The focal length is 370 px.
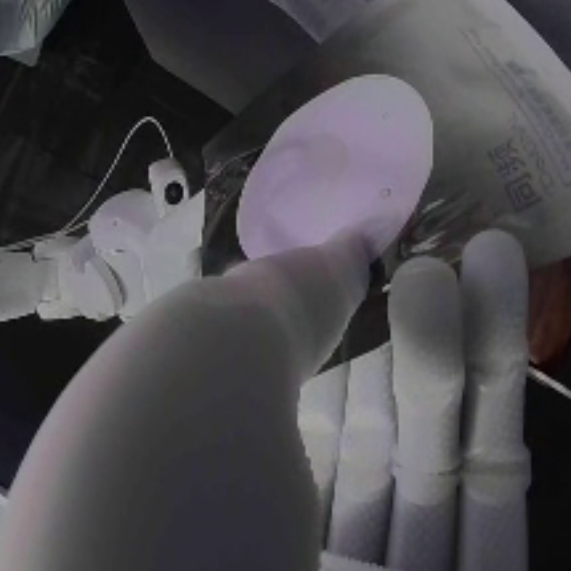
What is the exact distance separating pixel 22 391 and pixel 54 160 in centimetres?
71.7

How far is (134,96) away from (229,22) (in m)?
0.98

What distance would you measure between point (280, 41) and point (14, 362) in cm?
134.1

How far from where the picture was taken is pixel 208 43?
1.415 feet

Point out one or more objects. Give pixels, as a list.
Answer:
- packet (476, 107)

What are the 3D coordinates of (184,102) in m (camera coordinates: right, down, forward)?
(-0.341, -0.526, 1.198)

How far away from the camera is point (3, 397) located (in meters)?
1.11

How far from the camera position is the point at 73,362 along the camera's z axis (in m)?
1.16

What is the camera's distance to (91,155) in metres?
1.16

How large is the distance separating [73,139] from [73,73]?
0.19m

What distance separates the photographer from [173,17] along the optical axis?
40.8 centimetres

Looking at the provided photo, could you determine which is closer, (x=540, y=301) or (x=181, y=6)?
(x=540, y=301)

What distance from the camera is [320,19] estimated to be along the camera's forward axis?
10.30 inches

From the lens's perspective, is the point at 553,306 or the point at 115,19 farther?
the point at 115,19

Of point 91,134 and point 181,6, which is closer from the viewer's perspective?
point 181,6

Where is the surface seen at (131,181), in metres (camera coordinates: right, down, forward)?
(-0.544, -0.315, 1.220)

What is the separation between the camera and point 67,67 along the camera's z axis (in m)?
1.07

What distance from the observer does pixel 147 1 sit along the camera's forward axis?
1.300 feet
